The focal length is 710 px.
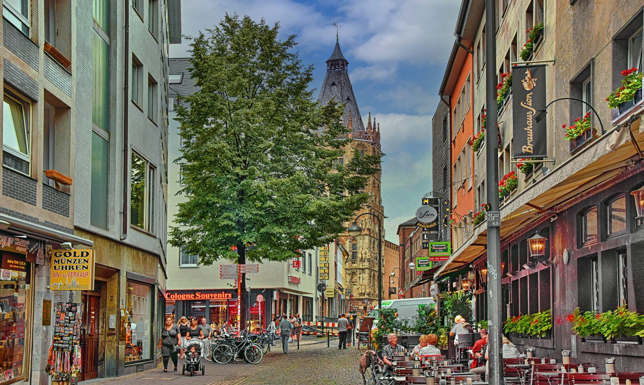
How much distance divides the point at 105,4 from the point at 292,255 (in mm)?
11496

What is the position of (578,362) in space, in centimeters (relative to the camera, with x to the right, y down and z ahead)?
(484, 321, 1330)

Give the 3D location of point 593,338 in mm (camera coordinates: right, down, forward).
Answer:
(4829, 2598, 12531)

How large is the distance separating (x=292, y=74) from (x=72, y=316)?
16.7 m

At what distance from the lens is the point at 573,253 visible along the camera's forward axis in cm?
1373

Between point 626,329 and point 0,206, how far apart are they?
10.8m

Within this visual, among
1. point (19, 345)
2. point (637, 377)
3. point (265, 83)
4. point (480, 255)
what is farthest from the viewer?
point (265, 83)

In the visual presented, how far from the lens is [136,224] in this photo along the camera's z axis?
22.1 m

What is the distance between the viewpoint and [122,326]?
19.6 metres

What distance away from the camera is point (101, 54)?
1911cm

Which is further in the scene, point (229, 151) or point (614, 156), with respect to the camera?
point (229, 151)

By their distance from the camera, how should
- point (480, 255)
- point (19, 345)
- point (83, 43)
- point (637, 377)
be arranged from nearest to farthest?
point (637, 377), point (19, 345), point (83, 43), point (480, 255)

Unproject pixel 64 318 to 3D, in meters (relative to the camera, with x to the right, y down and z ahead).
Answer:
(-5.17, 2.53, 14.19)

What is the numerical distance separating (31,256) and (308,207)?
13.2 meters

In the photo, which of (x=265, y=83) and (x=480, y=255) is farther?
(x=265, y=83)

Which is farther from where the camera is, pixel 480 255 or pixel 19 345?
pixel 480 255

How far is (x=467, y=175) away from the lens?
30297 mm

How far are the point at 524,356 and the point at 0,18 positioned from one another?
12.2 metres

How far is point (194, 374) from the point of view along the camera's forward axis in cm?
1927

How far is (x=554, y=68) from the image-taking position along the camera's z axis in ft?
50.6

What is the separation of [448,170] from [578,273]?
2494 cm

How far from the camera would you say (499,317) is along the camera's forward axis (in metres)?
9.16

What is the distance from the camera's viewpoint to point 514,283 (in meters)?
20.2
